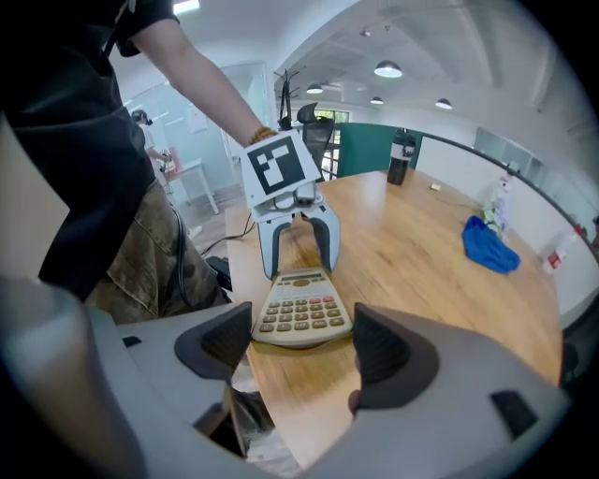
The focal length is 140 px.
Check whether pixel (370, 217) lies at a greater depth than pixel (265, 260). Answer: Yes
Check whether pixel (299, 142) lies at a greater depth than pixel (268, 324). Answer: Yes
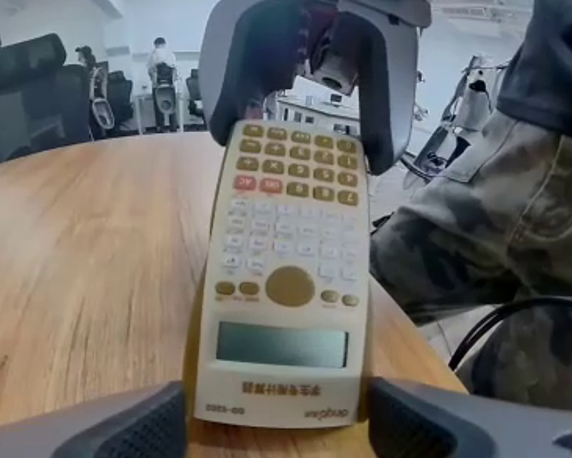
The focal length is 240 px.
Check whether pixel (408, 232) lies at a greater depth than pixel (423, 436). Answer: Yes
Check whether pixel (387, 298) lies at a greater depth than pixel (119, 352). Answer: Yes
